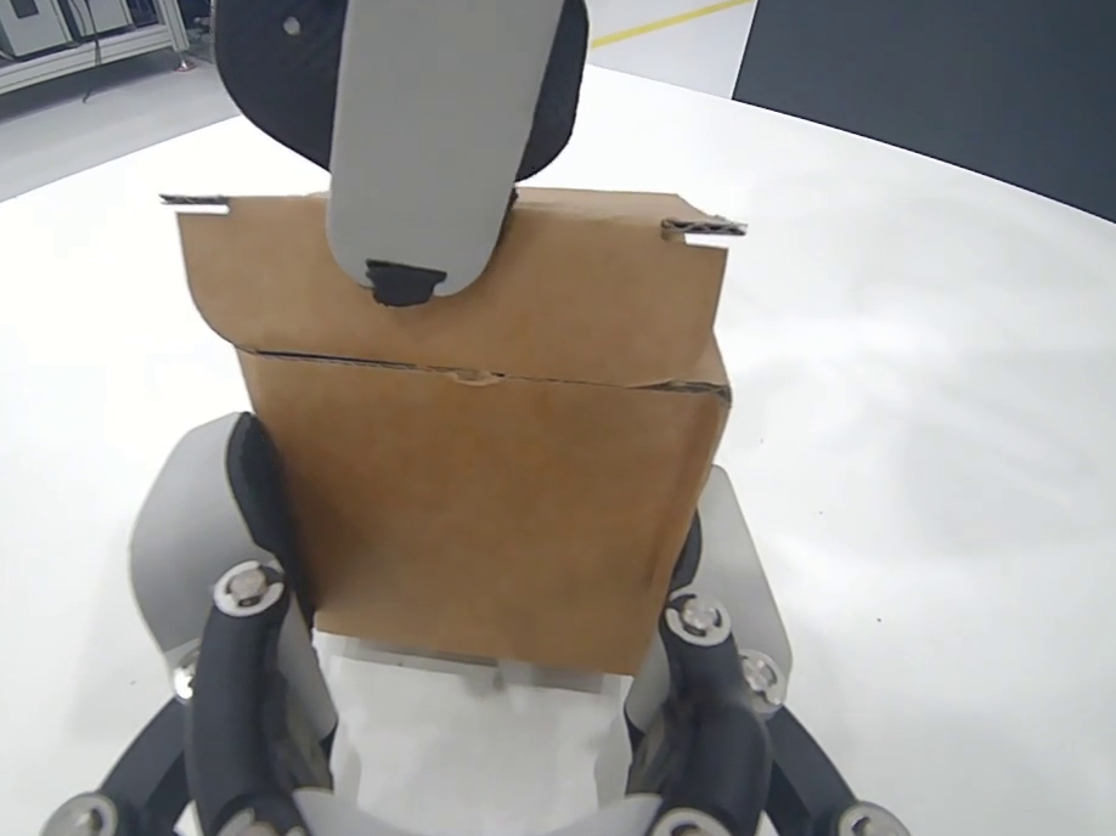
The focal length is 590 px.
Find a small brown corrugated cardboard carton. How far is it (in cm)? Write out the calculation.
Position in the image: (499, 458)
Edge pixels: (274, 440), (723, 426)
Apparent size = √((723 - 274)² + (440 - 426)²) = 449 px
True size ≈ 7.5 cm
Depth = focal length × true size / apparent size = 590 × 7.5 / 449 = 9.9 cm
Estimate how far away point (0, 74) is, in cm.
220.1
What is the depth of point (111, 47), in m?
2.44
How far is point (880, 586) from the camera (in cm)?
16.1
